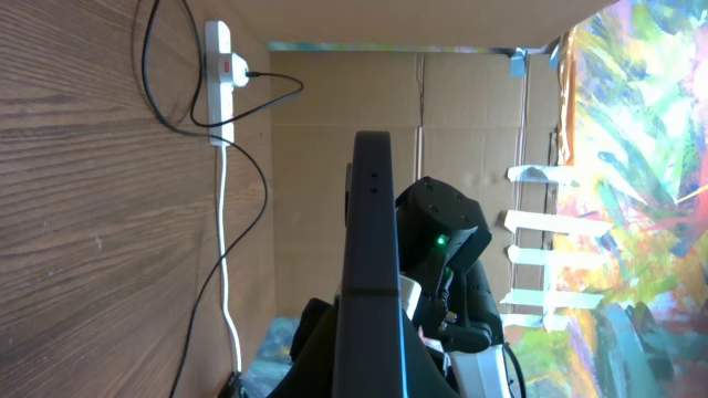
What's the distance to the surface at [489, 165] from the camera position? 1.089 m.
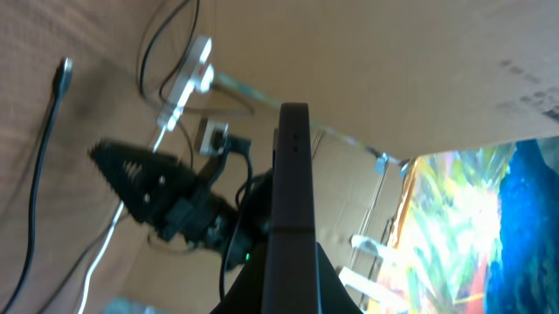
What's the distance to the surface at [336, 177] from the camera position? 1.110 m.
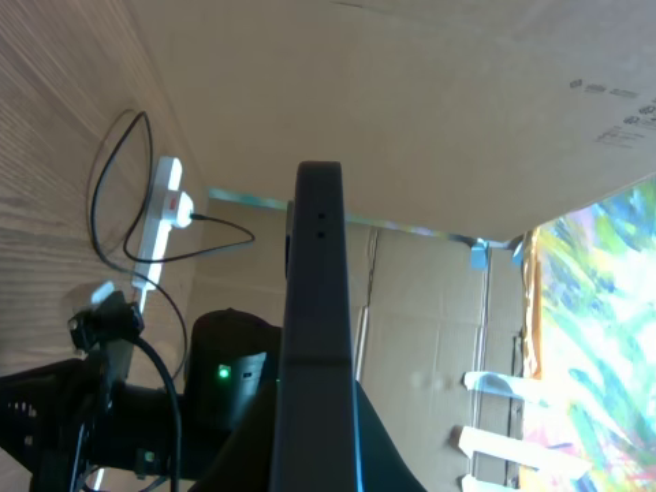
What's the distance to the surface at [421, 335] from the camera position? 1.137 m.
